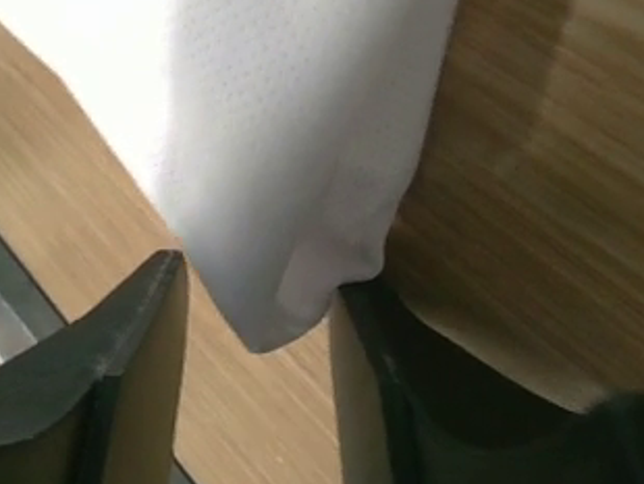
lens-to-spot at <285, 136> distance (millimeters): 108
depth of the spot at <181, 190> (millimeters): 132
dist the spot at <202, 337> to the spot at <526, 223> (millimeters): 165
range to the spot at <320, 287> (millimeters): 132
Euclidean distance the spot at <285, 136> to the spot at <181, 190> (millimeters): 31
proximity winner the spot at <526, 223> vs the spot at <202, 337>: spot at <526, 223>
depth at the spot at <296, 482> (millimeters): 262
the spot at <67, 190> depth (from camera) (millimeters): 292
